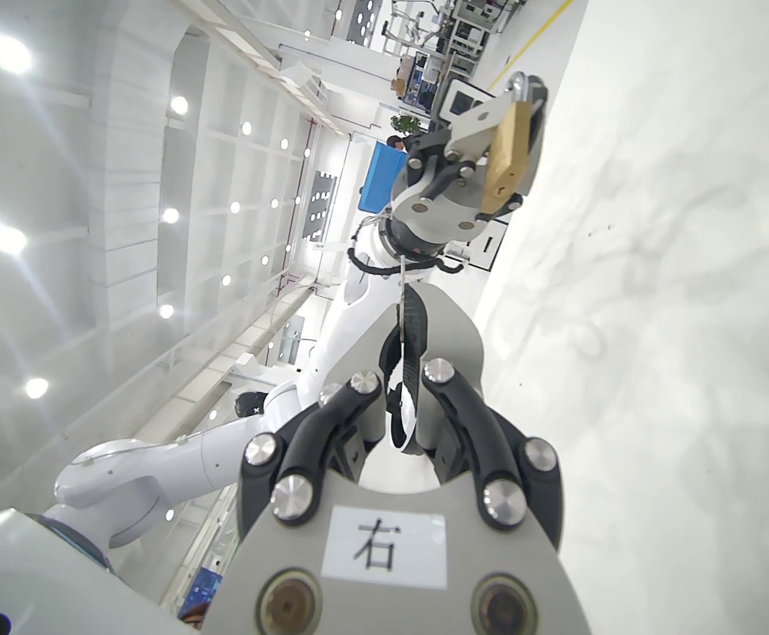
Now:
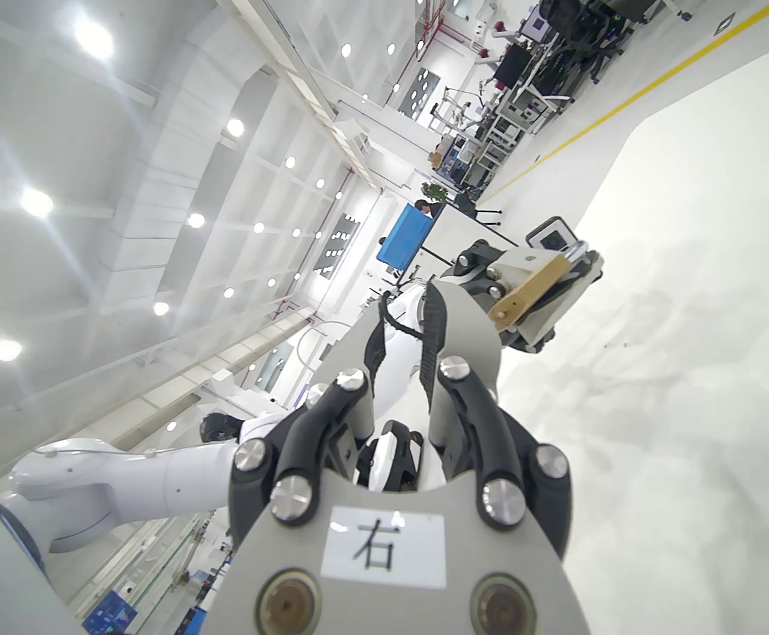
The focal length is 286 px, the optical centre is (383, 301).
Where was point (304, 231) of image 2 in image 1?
[282, 200]
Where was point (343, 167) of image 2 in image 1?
[304, 120]
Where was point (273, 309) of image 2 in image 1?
[274, 286]
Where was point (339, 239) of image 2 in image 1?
[319, 200]
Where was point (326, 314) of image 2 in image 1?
[327, 278]
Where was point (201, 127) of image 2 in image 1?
[144, 114]
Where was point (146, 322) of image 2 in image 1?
[157, 327]
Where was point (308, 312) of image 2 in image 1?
[309, 281]
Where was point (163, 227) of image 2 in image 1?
[141, 230]
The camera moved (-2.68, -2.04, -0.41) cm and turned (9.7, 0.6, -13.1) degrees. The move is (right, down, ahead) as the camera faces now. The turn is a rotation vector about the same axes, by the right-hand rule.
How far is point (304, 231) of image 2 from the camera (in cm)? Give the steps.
In image 1: (282, 200)
Lens distortion: small
Without the rotation = (282, 200) rotated by (-9.7, -0.6, 13.1) degrees = (303, 232)
Disparity in x = 303 - 304 = -1 px, too small to triangulate
Depth ≈ 601.5 cm
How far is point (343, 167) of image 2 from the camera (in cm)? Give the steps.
In image 1: (304, 120)
Lens distortion: small
Without the rotation = (304, 120) rotated by (-9.7, -0.6, 13.1) degrees = (342, 169)
Disparity in y = 169 - 167 = 2 px, too small to triangulate
Depth ≈ 608.9 cm
